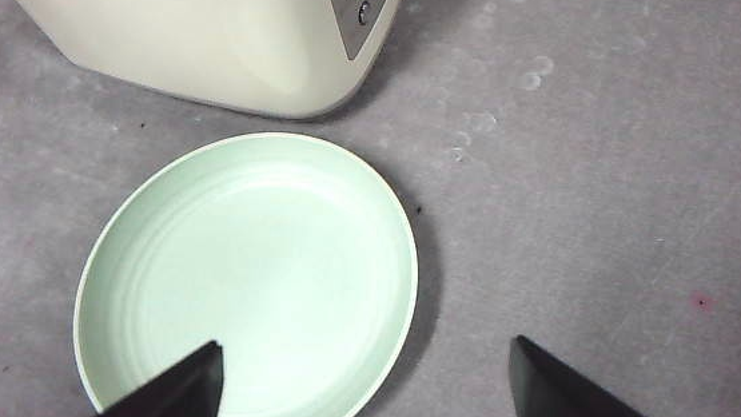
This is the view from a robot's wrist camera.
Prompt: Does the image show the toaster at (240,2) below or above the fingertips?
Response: Above

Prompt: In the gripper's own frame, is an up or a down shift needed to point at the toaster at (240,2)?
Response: Up

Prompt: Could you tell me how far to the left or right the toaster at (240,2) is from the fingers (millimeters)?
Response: 64mm to the left

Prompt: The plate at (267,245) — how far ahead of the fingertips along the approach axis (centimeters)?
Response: About 23.5cm

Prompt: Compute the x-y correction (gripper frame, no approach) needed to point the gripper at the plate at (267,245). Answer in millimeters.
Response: 61mm to the left / 81mm down

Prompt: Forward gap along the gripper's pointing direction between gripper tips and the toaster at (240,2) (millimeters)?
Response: About 223mm

